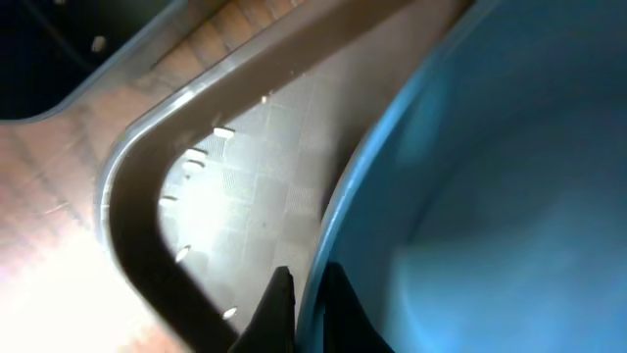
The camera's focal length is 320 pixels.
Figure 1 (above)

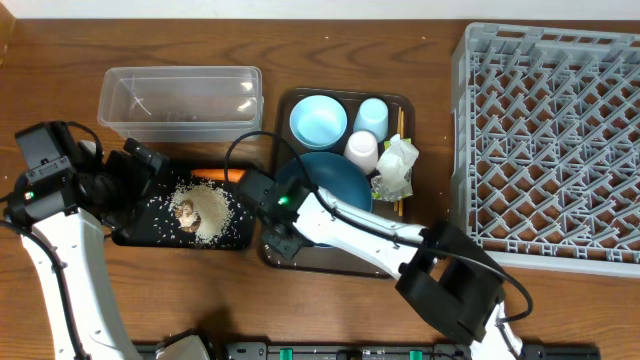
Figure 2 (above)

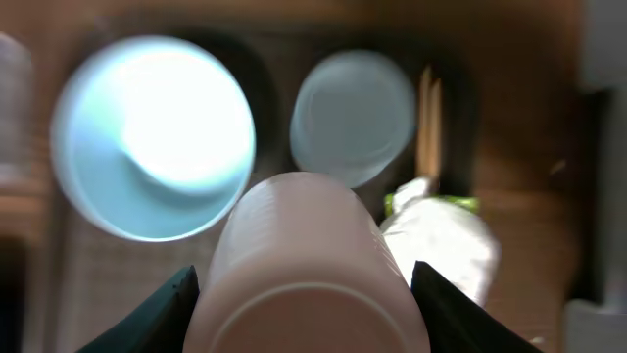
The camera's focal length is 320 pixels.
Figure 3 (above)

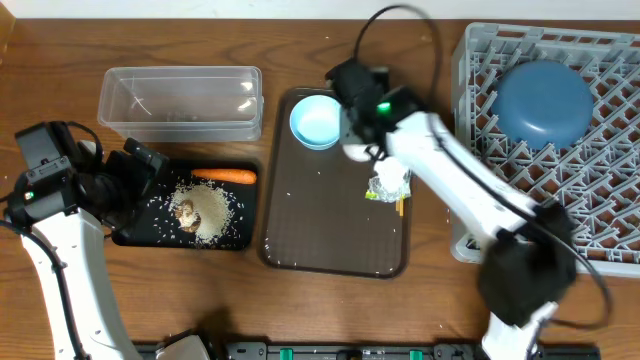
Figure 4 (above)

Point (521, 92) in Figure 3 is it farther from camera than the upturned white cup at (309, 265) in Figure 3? yes
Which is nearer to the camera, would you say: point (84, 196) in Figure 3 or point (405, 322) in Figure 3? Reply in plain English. Between point (84, 196) in Figure 3 and point (405, 322) in Figure 3, the one more in the foreground is point (405, 322) in Figure 3.
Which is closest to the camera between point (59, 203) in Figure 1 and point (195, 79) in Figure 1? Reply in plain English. Point (59, 203) in Figure 1 and point (195, 79) in Figure 1 differ in depth, and the closer of them is point (195, 79) in Figure 1.
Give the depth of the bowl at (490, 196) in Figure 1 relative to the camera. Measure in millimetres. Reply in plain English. The z-distance from the camera to the bowl at (490, 196) in Figure 1 is 108mm.
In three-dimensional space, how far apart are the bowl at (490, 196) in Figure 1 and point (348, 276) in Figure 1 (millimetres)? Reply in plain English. Straight-line distance, the bowl at (490, 196) in Figure 1 to point (348, 276) in Figure 1: 56mm.
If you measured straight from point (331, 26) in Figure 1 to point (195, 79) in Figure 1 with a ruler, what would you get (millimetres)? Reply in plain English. The direct distance between point (331, 26) in Figure 1 and point (195, 79) in Figure 1 works out to 47mm.
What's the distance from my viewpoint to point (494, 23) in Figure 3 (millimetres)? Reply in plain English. The photo places point (494, 23) in Figure 3 at a depth of 235mm.
